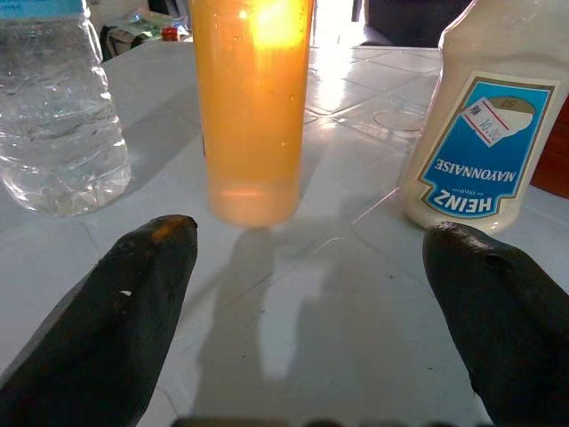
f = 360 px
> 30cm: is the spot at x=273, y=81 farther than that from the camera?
No.
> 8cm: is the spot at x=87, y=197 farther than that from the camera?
Yes.
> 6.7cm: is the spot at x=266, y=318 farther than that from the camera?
Yes.
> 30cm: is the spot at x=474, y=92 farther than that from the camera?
No.
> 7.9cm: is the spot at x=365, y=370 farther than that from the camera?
Yes.
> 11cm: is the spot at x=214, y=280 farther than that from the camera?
Yes.
